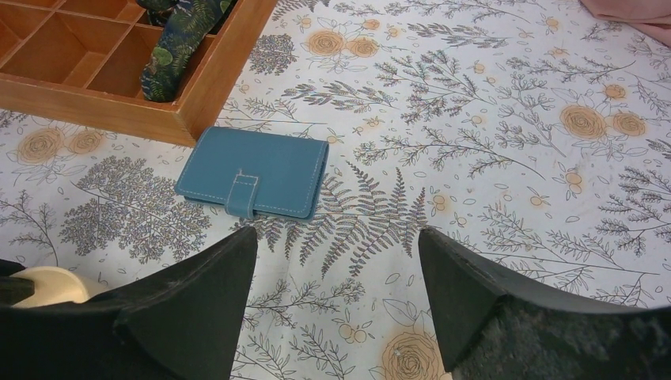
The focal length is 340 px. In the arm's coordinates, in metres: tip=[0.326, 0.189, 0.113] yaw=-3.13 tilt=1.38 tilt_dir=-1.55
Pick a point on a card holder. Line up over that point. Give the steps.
Card holder: pixel (252, 172)
Going straight down, the gripper lands at: (343, 292)
Error right in the picture ≈ -0.068 m
Error up in the picture ≈ 0.085 m
Picture right, in the arm's axes = (cos(yaw), sin(yaw)) = (cos(-3.13), sin(-3.13)) = (-1.000, -0.012)
Picture up, in the arm's axes = (-sin(yaw), cos(yaw)) = (0.012, -1.000)
Move = error right * picture right + error up * picture up = -0.068 * (-1.000, -0.012) + 0.085 * (0.012, -1.000) = (0.069, -0.084) m
New position = tip + move = (0.326, 0.189) + (0.069, -0.084) = (0.395, 0.105) m
Length of the move = sqrt(0.069^2 + (-0.084)^2) = 0.109 m
Already lined up (within 0.02 m)? 0.109 >= 0.02, so no
